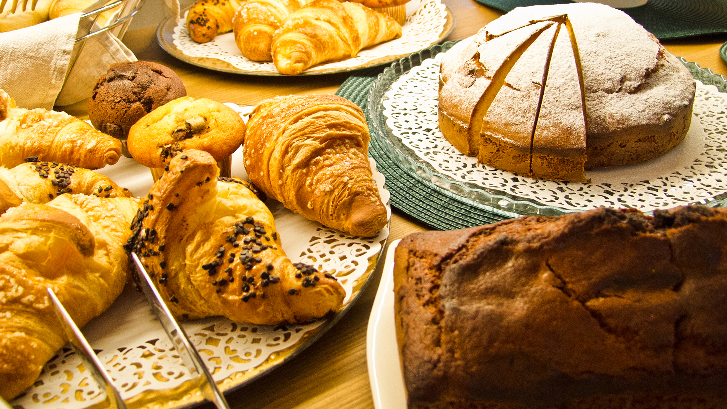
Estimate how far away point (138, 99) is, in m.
0.846
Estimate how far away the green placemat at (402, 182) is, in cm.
80.9
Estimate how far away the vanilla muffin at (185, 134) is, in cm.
80.5
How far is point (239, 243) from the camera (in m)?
0.719
